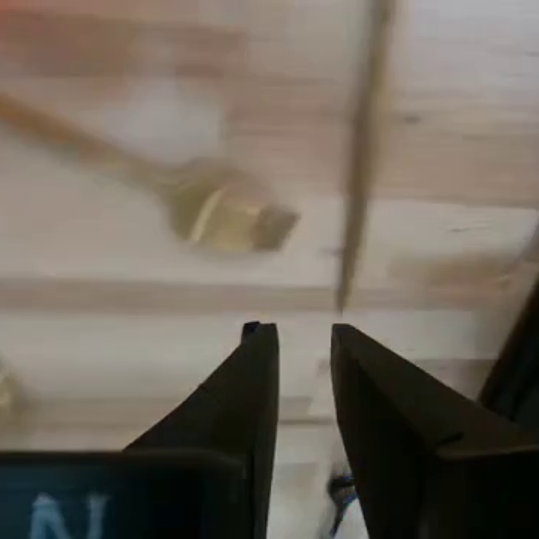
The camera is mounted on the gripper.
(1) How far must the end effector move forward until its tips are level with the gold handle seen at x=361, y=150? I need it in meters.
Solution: 0.090 m more.
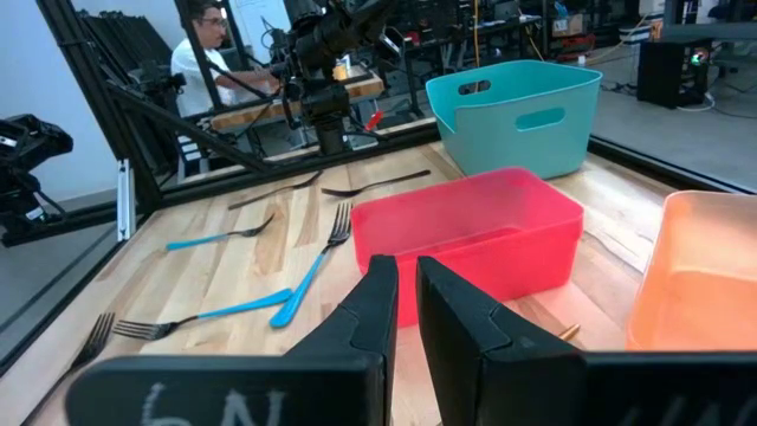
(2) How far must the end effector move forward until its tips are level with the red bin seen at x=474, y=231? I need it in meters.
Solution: 0.292 m more.
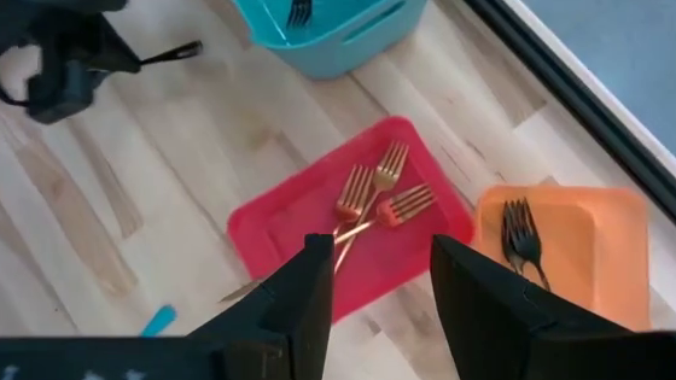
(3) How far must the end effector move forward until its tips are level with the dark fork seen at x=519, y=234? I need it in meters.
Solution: 0.225 m more.
